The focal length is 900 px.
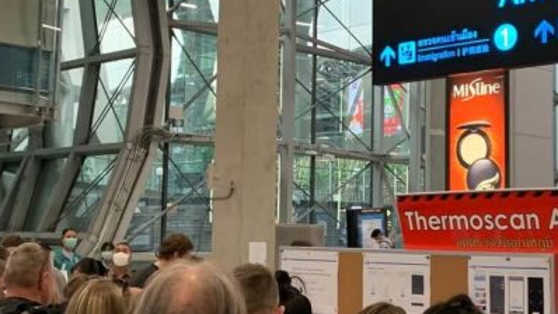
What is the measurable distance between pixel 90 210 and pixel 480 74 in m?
7.27

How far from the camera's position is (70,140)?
52.8 feet

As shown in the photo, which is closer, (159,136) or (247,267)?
(247,267)

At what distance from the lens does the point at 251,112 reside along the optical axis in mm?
9892

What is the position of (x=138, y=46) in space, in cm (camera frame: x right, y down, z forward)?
(-233, -183, 1513)

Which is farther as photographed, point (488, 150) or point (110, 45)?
point (110, 45)

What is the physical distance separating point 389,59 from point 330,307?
3426mm

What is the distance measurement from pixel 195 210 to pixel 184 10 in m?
3.54

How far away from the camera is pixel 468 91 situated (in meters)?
11.7

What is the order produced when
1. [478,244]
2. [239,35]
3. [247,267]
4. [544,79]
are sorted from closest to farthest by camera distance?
[247,267]
[478,244]
[239,35]
[544,79]

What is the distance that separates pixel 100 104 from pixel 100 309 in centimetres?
1370

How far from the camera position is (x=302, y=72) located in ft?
55.8

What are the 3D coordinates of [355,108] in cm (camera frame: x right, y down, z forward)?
(152, -96, 1775)

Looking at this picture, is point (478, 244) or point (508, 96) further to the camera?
point (508, 96)

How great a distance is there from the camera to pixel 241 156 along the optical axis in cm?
986

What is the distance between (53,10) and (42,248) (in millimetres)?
8788

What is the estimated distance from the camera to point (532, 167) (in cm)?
1359

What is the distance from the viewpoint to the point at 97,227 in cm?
1437

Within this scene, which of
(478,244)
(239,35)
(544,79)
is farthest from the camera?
(544,79)

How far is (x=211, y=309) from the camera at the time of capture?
184cm

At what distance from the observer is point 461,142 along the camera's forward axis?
11.8m

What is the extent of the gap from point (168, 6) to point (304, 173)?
4041mm

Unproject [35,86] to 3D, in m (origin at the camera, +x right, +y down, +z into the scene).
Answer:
(-3.10, -0.91, 11.77)
